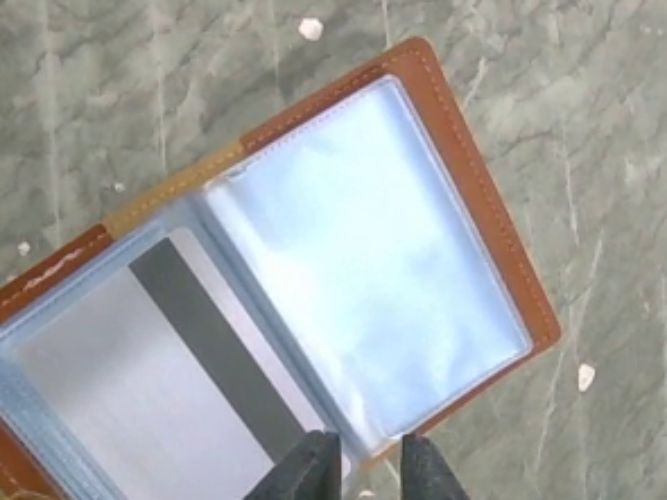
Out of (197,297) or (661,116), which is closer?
(197,297)

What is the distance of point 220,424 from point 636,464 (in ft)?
0.615

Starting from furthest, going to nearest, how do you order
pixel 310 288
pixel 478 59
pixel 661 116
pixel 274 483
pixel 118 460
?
pixel 661 116, pixel 478 59, pixel 310 288, pixel 118 460, pixel 274 483

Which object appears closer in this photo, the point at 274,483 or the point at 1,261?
the point at 274,483

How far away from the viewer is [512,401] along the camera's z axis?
1.001 ft

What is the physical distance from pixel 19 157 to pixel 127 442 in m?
0.074

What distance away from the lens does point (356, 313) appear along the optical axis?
250 mm

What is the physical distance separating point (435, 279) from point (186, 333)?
2.81 inches

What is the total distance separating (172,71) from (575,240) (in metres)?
0.159

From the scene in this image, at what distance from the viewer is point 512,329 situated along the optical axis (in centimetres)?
26.2

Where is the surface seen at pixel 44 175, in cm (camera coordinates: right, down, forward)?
(-7.1, -1.8, 22.8)

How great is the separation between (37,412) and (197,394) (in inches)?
1.56

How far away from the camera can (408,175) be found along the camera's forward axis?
244 mm

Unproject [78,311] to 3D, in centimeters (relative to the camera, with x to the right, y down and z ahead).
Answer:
(-6.1, 1.5, 21.9)

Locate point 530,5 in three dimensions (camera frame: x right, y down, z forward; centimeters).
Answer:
(6.9, -8.5, 31.6)

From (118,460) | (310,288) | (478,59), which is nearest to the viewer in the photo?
(118,460)

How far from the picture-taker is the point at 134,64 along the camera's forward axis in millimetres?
241

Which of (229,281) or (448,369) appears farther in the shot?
(448,369)

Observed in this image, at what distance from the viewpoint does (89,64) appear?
9.27 inches

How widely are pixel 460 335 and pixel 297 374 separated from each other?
49 millimetres

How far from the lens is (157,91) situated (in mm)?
244

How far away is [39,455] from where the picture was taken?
8.44 inches

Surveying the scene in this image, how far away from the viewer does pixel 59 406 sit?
214 mm
